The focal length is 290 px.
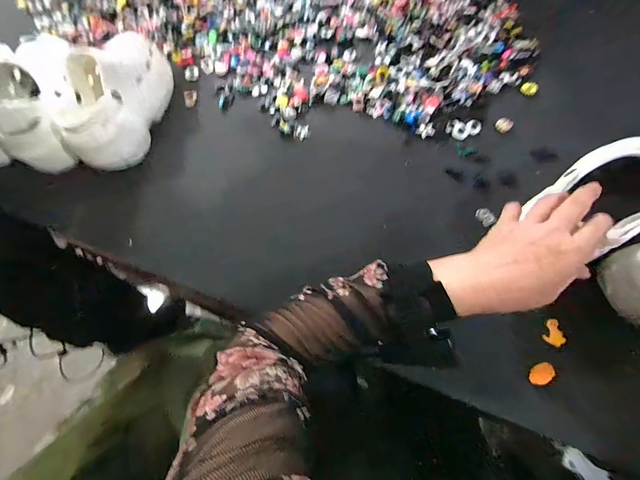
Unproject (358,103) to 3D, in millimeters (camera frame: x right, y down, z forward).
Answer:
(68, -243, 518)

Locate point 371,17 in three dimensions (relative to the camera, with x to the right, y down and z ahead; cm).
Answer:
(11.3, -48.6, 63.4)

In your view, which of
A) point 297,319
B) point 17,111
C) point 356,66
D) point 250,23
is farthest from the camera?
point 250,23

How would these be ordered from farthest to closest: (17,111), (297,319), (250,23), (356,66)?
(250,23) → (356,66) → (17,111) → (297,319)

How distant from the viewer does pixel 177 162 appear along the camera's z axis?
0.50 m

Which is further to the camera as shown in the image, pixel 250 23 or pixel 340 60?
pixel 250 23

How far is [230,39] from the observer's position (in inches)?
23.64

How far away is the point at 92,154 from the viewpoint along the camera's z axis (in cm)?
44.2

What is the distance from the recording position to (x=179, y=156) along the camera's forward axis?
504 millimetres

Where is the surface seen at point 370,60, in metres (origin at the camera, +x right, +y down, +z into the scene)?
(0.100, -0.355, 0.575)

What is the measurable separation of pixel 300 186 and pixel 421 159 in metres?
0.21

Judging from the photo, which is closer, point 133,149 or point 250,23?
point 133,149

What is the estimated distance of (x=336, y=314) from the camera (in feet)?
0.85

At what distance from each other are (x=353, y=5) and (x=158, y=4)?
45.3 cm

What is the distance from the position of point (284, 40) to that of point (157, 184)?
1.280 feet

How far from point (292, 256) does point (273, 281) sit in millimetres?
55

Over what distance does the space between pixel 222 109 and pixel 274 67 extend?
0.14 m

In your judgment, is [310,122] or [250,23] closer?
[310,122]

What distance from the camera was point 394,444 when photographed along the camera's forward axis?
0.975 ft

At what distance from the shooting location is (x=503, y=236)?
273mm

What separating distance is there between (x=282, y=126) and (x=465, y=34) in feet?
1.41

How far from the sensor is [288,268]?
1.695 ft

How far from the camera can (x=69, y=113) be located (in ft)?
1.37
